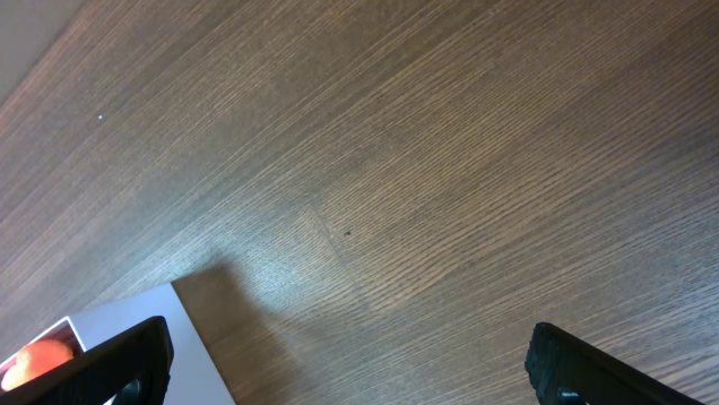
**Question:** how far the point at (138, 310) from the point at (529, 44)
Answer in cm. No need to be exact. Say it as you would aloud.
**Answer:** thirty-five centimetres

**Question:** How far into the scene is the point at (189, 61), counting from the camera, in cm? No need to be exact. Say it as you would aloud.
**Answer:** thirty-one centimetres

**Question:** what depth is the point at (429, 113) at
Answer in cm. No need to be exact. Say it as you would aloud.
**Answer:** twenty-six centimetres

